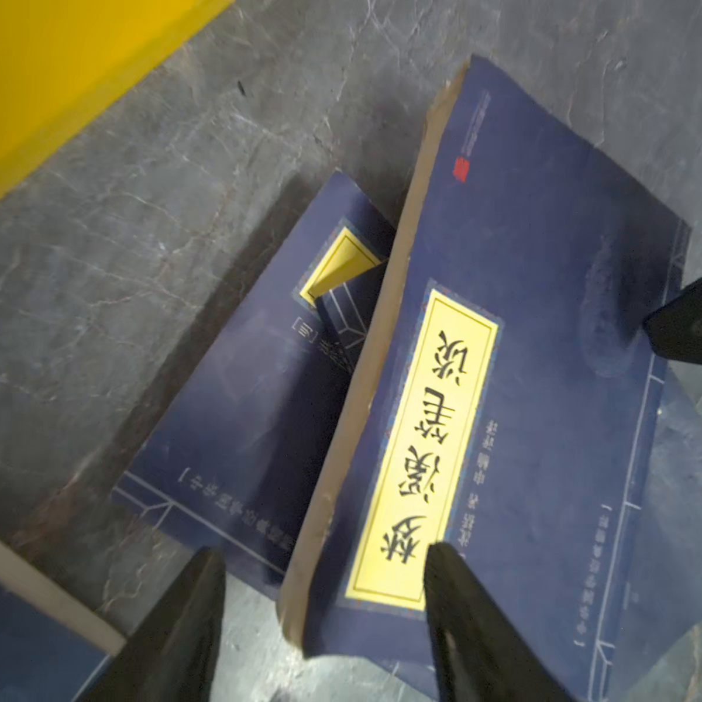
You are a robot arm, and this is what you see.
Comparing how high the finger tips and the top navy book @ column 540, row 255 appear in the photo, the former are lower.
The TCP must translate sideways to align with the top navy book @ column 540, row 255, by 83 mm to the right.
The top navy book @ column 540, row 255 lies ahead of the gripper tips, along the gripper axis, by 81 mm.
